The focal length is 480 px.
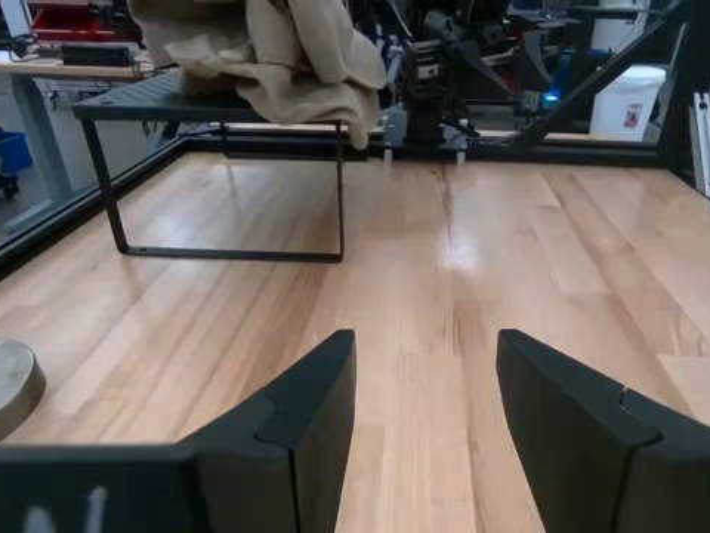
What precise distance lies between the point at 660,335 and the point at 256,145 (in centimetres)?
59.0

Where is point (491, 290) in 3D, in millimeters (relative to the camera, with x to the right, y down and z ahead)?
(117, 21, 402)

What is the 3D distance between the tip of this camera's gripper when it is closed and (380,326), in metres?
0.254

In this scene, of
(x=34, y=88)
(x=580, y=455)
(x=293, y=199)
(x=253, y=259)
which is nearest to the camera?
(x=580, y=455)

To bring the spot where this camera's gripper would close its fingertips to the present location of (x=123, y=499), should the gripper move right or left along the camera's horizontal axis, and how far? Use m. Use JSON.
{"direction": "left", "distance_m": 0.035}

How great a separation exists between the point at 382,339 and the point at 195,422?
0.441ft

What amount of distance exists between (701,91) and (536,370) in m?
0.739

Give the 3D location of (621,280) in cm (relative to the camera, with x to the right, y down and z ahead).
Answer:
(24.0, 1.3, 41.2)

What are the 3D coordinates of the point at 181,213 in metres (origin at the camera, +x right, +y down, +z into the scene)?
(-0.193, -0.058, 0.547)

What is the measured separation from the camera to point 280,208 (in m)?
0.557

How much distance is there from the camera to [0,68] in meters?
2.017

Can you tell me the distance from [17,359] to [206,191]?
0.332 m

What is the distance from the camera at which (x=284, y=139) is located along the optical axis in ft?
2.386

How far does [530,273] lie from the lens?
1.395 feet

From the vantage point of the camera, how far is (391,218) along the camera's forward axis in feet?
1.743

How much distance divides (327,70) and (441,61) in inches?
7.24

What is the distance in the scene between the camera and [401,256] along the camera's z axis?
1.497 ft

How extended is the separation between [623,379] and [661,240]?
0.808 feet

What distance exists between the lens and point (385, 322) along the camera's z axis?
0.367m

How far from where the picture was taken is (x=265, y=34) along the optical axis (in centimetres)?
35.1

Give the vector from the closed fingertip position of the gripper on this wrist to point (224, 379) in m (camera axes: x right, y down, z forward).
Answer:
(-0.102, 0.054, 0.208)

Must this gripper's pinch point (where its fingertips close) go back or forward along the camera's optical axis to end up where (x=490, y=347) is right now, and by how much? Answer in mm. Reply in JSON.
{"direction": "forward", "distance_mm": 229}

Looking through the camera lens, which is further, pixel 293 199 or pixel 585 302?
pixel 293 199

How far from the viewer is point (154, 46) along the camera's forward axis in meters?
0.410

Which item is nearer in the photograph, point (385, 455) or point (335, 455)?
point (335, 455)

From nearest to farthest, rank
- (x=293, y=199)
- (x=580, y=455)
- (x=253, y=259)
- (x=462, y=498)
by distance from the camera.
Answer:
1. (x=580, y=455)
2. (x=462, y=498)
3. (x=253, y=259)
4. (x=293, y=199)

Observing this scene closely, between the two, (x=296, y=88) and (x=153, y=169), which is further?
(x=153, y=169)
